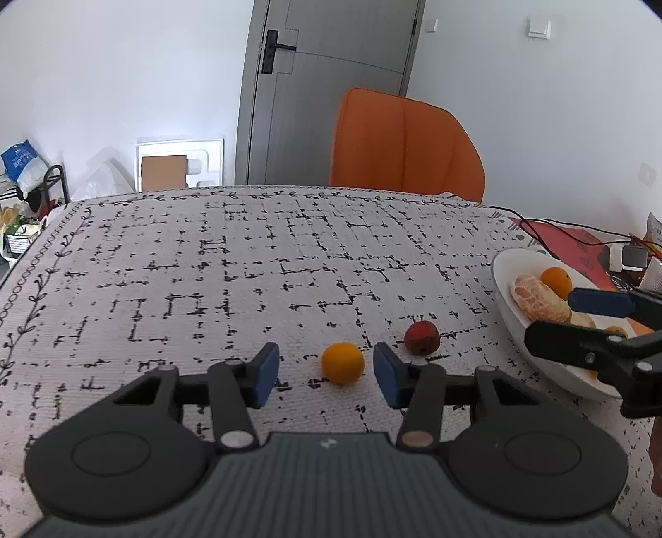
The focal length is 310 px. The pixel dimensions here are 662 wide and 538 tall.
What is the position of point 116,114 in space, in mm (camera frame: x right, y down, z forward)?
(-1055, -808, 1103)

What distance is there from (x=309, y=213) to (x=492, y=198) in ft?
3.27

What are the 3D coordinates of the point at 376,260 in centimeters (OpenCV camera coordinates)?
(4.5, -1.5, 28.9)

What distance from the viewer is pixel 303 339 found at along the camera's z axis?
194 millimetres

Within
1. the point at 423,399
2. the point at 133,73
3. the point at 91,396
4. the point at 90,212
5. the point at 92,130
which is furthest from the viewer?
the point at 92,130

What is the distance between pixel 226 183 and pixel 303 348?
5.009 ft

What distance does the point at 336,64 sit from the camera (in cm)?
130.4

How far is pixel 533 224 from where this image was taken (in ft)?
1.74

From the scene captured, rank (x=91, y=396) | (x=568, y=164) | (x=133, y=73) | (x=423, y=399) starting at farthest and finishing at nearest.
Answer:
(x=133, y=73)
(x=568, y=164)
(x=91, y=396)
(x=423, y=399)

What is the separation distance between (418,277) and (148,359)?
227mm

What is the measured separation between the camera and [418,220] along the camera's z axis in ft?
1.24

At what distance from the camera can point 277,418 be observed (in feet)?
0.49

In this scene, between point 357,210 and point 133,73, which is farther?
point 133,73

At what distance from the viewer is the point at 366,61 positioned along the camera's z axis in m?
1.33

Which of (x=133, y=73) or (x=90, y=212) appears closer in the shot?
(x=90, y=212)

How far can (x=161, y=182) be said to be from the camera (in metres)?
1.34

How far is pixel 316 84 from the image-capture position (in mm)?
1345

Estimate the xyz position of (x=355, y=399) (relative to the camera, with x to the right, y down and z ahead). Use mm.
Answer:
(16, 71, 168)

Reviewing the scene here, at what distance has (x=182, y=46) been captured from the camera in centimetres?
102.7

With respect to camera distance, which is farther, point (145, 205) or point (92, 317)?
point (145, 205)

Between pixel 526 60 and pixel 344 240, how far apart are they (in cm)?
111.5

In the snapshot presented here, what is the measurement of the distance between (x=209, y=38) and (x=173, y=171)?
696 millimetres

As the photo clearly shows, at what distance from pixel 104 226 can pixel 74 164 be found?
152.3cm
